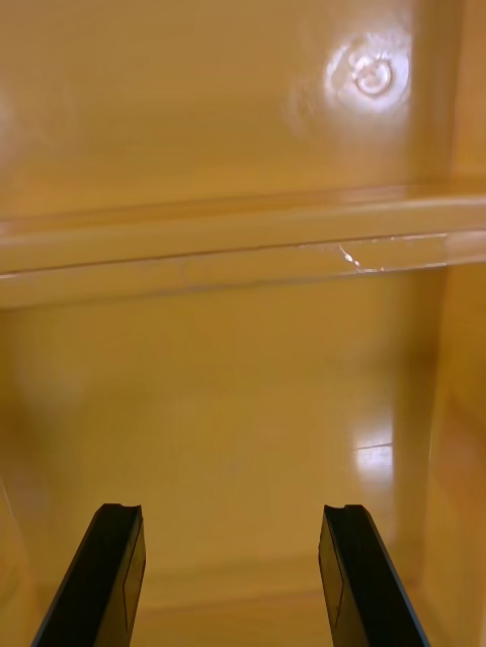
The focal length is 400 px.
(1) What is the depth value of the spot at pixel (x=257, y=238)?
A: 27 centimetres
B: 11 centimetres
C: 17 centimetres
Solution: C
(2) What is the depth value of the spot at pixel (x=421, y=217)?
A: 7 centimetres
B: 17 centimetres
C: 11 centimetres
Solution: B
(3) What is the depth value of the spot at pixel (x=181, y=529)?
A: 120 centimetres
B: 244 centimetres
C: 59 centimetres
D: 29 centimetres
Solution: D
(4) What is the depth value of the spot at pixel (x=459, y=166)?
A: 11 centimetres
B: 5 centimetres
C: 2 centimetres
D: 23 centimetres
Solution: D
